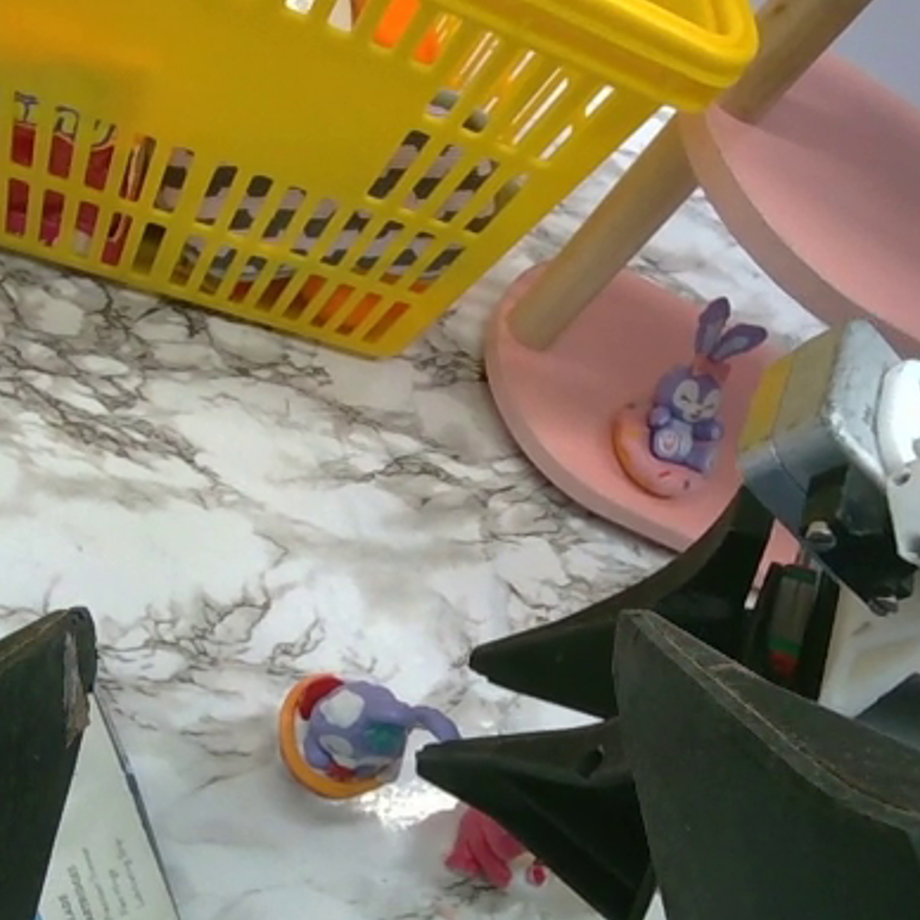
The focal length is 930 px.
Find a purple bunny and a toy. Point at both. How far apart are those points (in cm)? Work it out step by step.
Purple bunny: pixel (686, 430), depth: about 49.8 cm
Toy: pixel (345, 731), depth: about 33.2 cm
Gap across the image: about 21.4 cm
Depth gap = 49.8 - 33.2 = 16.6 cm
Total distance = sqrt(gap across the image^2 + depth gap^2) = sqrt(21.4^2 + 16.6^2) = 27.1 cm
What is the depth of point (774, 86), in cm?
36.3
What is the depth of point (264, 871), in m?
0.37
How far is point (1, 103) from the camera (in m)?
0.35
